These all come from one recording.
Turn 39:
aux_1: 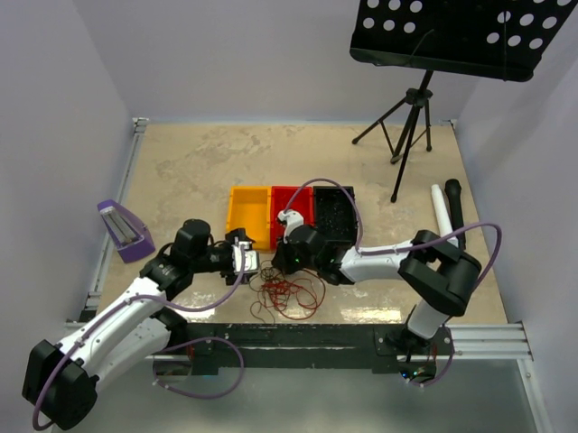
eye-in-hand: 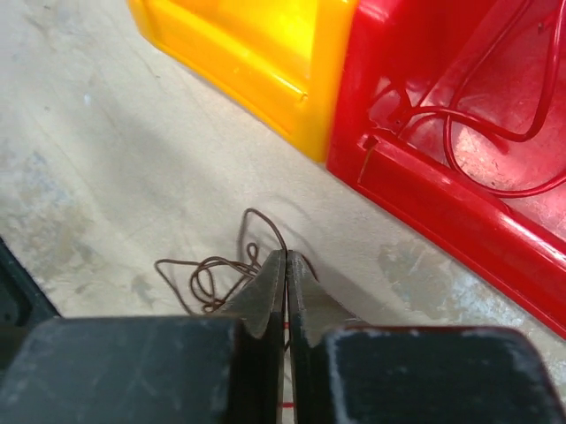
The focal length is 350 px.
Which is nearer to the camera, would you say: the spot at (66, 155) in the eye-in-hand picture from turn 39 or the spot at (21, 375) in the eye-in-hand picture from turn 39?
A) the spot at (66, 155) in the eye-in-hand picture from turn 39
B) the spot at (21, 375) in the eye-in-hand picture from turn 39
B
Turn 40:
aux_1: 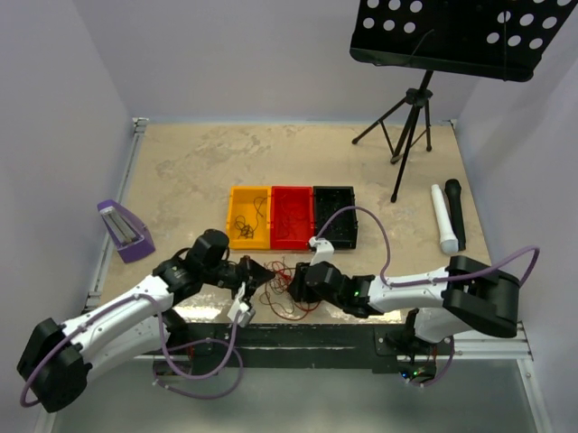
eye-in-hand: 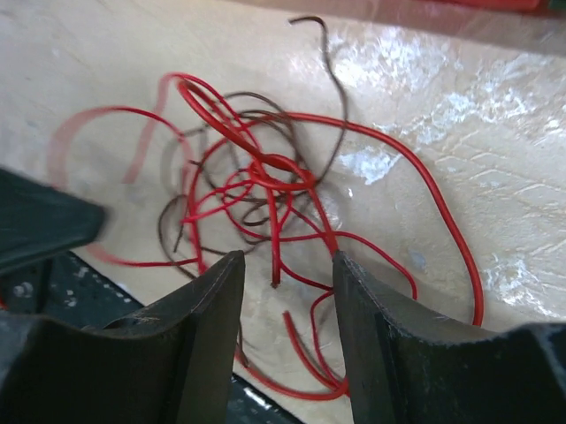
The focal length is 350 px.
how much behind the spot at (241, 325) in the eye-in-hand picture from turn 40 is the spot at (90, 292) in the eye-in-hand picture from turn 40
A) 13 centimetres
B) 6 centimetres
B
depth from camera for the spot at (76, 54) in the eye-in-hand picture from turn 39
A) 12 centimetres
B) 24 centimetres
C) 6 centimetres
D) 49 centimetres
B
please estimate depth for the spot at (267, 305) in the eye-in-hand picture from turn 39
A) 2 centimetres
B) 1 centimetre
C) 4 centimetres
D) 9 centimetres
D
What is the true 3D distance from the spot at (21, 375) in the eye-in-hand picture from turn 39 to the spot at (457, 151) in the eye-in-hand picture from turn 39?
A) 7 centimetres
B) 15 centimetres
B
